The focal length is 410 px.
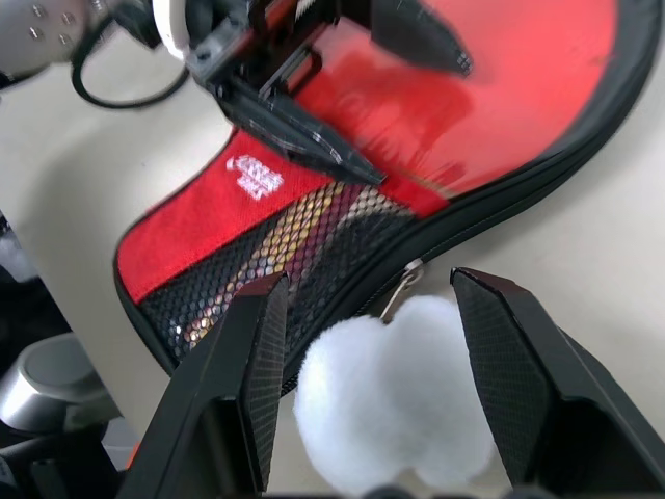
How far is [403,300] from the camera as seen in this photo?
0.521 feet

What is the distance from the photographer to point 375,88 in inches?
7.12

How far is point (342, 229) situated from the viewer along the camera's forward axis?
0.521 feet

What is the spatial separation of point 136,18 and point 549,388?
0.200 m

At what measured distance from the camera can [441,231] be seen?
15.1 centimetres

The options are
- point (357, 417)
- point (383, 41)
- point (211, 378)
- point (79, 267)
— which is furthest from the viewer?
point (79, 267)

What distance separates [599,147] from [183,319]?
0.180 meters

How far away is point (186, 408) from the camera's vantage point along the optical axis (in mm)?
60

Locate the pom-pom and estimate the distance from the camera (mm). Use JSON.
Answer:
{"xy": [390, 399], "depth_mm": 123}

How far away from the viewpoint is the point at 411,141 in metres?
0.169

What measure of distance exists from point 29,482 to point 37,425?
0.064 m

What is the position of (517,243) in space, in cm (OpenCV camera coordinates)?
(7.9, -0.2, 16.9)

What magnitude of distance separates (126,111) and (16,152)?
0.099 meters

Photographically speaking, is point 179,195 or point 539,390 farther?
point 179,195

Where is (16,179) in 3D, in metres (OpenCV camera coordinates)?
(-0.228, -0.052, 0.298)

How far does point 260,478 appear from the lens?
0.068 m

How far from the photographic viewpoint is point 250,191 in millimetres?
180

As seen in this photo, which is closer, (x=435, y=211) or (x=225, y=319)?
(x=225, y=319)
